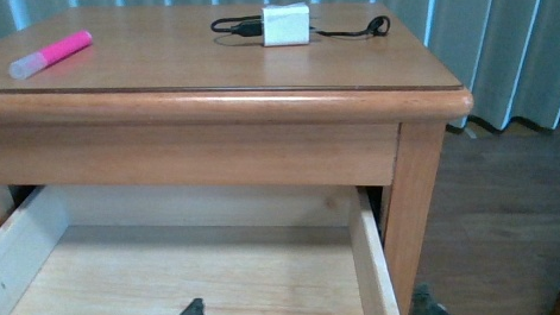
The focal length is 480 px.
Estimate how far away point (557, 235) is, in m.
1.021
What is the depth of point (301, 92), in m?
0.369
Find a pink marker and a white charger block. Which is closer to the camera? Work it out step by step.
Pink marker: at (30, 64), depth ≈ 40.8 cm
White charger block: at (285, 23), depth ≈ 47.9 cm
Comparison: 40.8 < 47.9
Closer: pink marker
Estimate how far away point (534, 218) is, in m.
1.080
